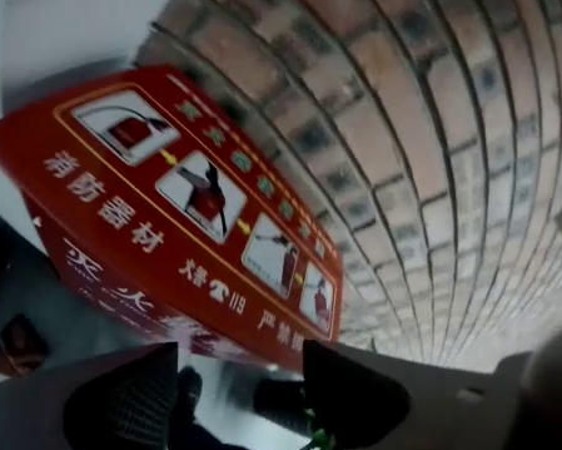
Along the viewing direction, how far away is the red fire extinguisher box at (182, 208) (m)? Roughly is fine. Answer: The depth is 0.12m.
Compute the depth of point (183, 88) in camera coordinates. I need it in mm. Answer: Roughly 162mm.
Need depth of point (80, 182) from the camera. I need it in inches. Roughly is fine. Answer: 3in or so.
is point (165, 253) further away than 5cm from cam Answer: Yes
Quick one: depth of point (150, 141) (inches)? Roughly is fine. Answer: It's 5in away.
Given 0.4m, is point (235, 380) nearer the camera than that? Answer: No
